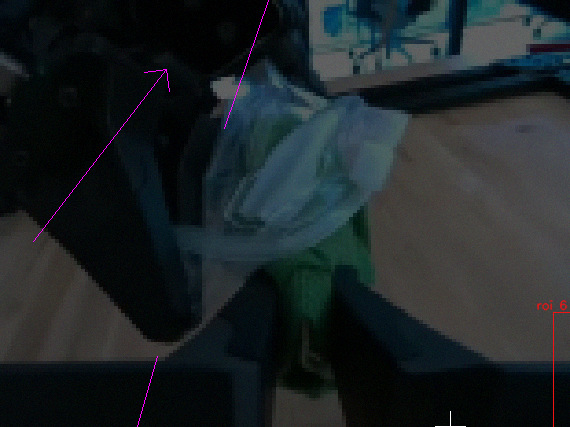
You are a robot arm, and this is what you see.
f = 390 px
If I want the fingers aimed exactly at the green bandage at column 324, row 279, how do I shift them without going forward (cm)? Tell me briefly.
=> The move is 0.4 cm right and 0.9 cm up.
